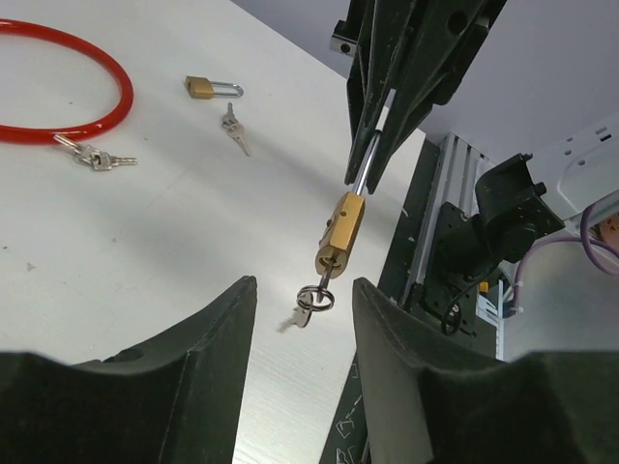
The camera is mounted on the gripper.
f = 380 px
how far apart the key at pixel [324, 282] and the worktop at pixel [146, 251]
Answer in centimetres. about 23.0 cm
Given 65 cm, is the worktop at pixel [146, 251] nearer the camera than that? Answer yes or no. yes
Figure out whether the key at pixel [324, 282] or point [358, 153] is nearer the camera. the key at pixel [324, 282]
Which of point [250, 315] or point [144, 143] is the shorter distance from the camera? point [250, 315]
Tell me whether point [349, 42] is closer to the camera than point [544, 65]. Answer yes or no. yes
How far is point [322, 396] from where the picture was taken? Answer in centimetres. about 32.2 cm
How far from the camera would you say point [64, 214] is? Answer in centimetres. about 31.2 cm
